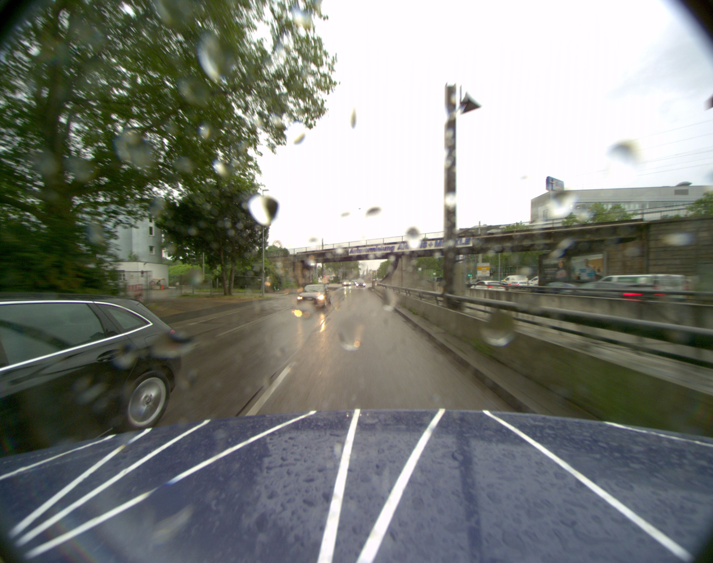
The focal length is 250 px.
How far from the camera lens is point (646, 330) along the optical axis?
8799 millimetres

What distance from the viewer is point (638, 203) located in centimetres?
7141

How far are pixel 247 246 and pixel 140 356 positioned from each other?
70.8ft

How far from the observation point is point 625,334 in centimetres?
950

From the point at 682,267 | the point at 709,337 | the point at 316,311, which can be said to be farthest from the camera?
the point at 682,267

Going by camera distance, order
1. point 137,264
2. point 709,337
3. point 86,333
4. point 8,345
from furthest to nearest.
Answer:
point 137,264, point 709,337, point 86,333, point 8,345

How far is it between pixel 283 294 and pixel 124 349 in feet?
93.4

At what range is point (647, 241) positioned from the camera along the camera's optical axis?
21041mm

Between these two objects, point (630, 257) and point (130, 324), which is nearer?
point (130, 324)

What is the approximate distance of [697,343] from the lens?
669 cm

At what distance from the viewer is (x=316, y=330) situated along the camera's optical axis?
8.77m

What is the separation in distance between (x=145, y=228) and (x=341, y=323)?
1680 inches

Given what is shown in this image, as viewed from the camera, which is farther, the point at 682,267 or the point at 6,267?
the point at 682,267

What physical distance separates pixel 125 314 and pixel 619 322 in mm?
14552

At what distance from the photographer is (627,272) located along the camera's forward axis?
21.6m

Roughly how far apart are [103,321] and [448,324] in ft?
20.5

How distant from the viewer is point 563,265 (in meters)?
28.2

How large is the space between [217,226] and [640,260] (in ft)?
113

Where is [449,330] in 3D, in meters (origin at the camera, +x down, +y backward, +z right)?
(1.17, -6.35, 2.33)

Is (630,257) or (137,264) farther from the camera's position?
(137,264)

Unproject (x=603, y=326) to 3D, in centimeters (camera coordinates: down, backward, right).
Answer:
(175, -1033, 1015)

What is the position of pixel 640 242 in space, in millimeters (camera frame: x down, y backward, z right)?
(-3575, -21236, 23981)

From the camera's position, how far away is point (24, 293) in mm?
8297
